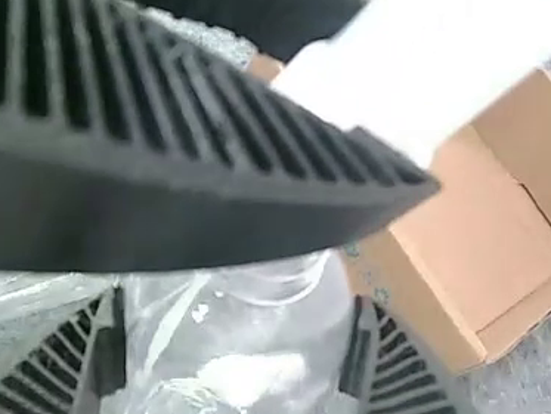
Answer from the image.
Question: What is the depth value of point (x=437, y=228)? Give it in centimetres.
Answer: 35.4

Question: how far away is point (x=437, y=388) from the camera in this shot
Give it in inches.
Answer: 4.0

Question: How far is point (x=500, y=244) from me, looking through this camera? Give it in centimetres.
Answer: 36.7

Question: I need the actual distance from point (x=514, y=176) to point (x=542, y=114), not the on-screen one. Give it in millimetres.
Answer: 40

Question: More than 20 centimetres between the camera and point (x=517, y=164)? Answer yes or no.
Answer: Yes.

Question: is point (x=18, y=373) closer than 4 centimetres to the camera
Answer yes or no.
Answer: No.

